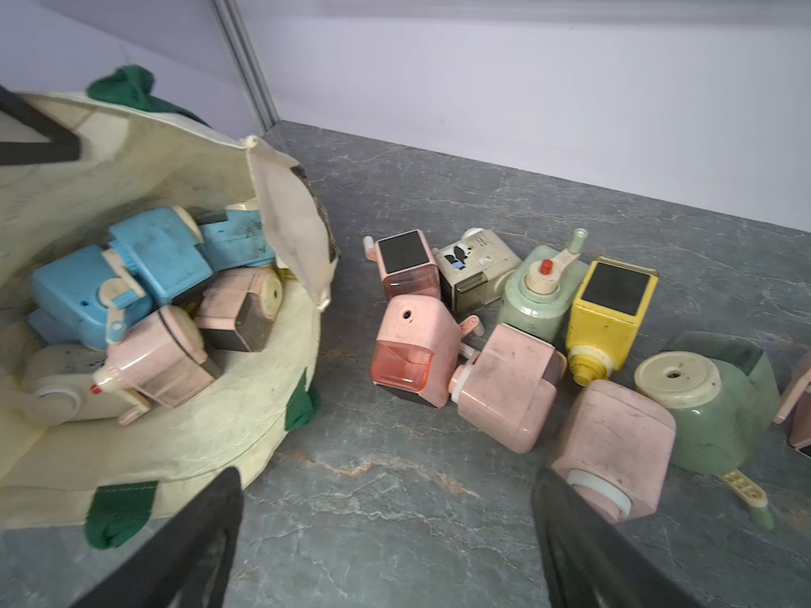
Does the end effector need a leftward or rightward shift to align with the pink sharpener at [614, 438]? It's right for the pink sharpener at [614, 438].
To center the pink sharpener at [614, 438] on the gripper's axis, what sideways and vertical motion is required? The gripper should go 14.6 centimetres to the right and 8.4 centimetres down.
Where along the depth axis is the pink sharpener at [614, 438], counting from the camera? Its depth is about 21.7 centimetres.
